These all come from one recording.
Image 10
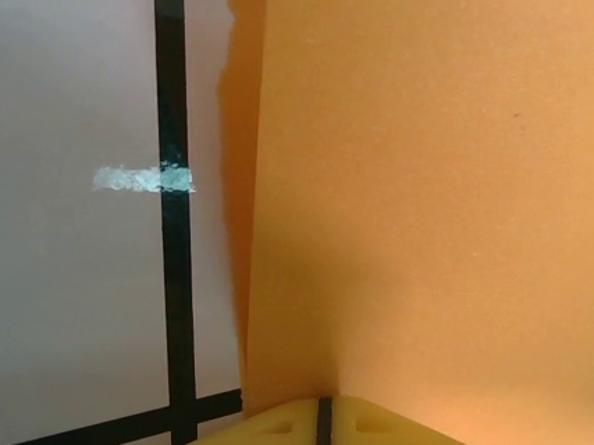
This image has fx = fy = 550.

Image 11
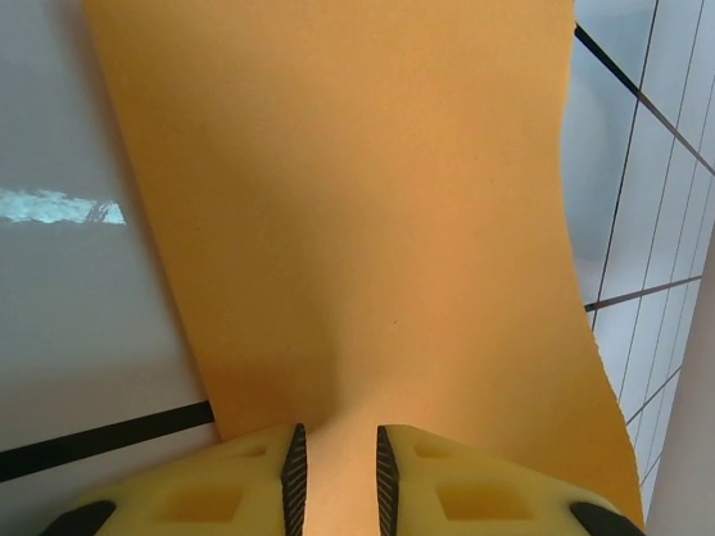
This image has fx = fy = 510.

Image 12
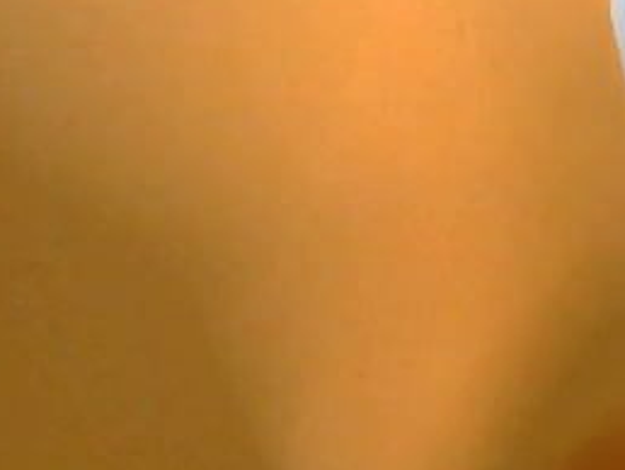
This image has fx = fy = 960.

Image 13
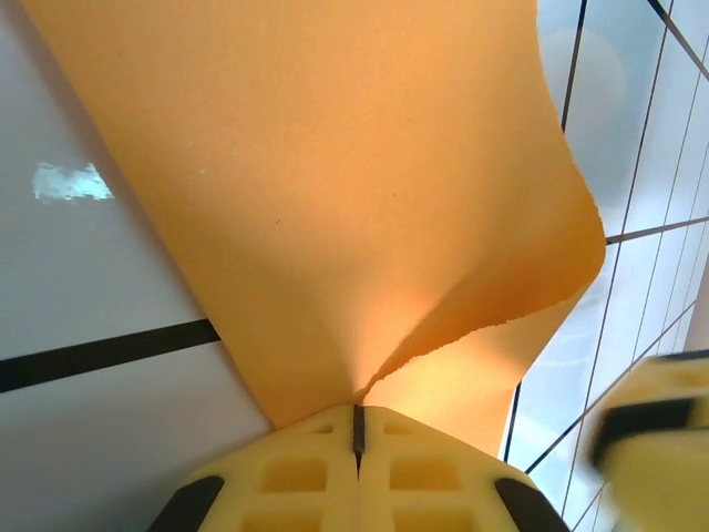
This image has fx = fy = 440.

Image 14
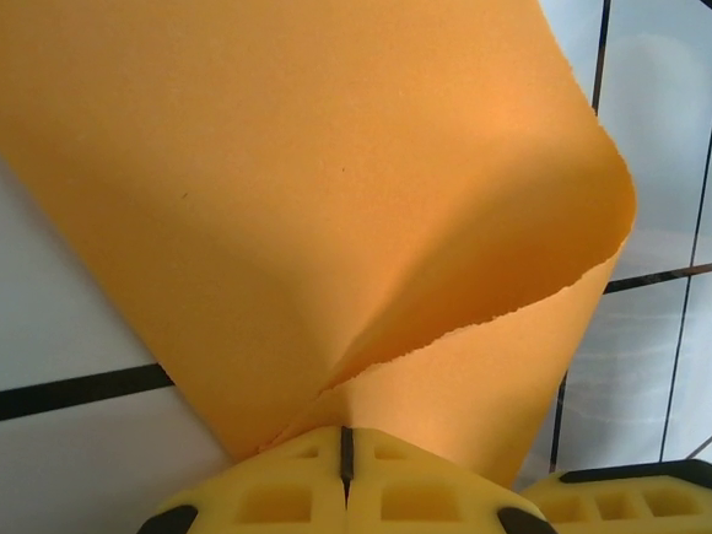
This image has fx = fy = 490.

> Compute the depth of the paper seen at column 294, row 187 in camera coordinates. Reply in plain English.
I'd estimate 79mm.
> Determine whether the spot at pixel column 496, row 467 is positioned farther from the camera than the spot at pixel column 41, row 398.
yep
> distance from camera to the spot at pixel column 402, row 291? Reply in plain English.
It's roughly 98mm from the lens.
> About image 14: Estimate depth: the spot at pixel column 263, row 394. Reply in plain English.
Approximately 81mm.
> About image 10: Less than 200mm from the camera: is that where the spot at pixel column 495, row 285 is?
yep
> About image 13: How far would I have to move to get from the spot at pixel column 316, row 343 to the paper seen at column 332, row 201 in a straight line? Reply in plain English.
It's about 27mm.
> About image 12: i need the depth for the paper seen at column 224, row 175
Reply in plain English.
About 88mm from the camera.
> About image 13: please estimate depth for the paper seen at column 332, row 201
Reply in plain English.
Maybe 78mm.
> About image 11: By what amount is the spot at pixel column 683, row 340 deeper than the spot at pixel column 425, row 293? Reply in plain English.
About 423mm.
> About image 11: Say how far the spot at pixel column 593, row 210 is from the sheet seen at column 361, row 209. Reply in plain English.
~155mm
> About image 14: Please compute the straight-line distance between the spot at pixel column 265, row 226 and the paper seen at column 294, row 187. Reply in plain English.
Best guess: 8mm.
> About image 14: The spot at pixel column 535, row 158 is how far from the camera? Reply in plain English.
The depth is 119mm.
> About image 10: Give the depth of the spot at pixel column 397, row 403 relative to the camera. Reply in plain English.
Maybe 100mm.
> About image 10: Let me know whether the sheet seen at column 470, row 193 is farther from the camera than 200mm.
nope
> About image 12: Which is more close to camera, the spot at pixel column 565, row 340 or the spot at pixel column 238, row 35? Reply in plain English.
The closer one is the spot at pixel column 238, row 35.
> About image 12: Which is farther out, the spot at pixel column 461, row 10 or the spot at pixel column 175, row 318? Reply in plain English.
The spot at pixel column 461, row 10 is further.
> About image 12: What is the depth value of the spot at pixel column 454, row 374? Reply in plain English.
Around 115mm.
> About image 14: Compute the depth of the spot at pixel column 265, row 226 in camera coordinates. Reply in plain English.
It's about 77mm away.
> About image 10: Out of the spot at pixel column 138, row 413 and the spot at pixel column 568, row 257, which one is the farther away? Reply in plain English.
Farther: the spot at pixel column 568, row 257
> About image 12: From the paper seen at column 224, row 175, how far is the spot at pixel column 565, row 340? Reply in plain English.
It's about 65mm.
